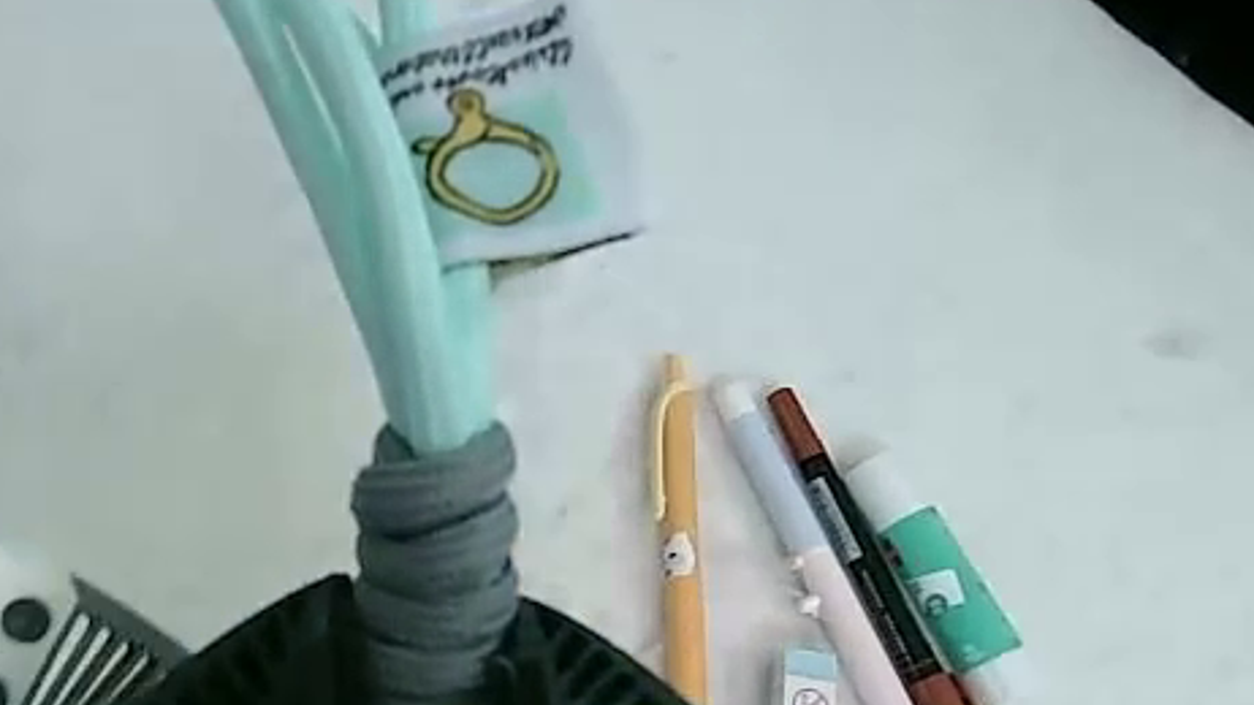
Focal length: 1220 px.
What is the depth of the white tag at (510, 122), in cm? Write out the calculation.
Physical span ~ 2.6 cm
Edge pixels: (476, 19), (555, 253)
Apparent span = sqrt((555 - 476)**2 + (253 - 19)**2) = 247 px
Distance from the camera = focal length * physical span / apparent span = 1220 * 2.6 / 247 = 12.8 cm
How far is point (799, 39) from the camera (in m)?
0.465
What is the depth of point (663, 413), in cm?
39.3
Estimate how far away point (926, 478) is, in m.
0.397
